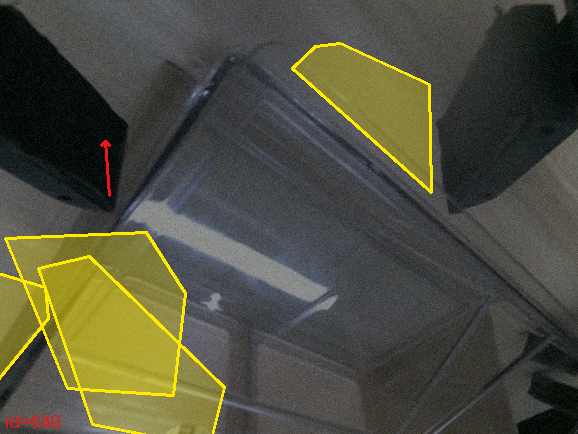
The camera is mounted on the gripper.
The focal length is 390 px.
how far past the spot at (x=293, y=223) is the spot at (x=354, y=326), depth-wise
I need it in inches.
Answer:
About 2.8 in.
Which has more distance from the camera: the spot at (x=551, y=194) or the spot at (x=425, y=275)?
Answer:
The spot at (x=425, y=275).
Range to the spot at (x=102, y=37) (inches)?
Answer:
About 6.1 in.
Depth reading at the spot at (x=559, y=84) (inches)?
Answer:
About 2.4 in.
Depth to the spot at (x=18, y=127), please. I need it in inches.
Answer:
About 2.8 in.
